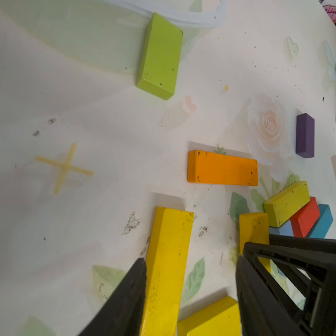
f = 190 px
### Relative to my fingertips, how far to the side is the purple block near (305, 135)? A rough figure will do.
About 17 cm to the right.

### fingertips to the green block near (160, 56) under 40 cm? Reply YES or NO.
YES

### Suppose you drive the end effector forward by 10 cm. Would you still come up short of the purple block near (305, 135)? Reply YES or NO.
YES

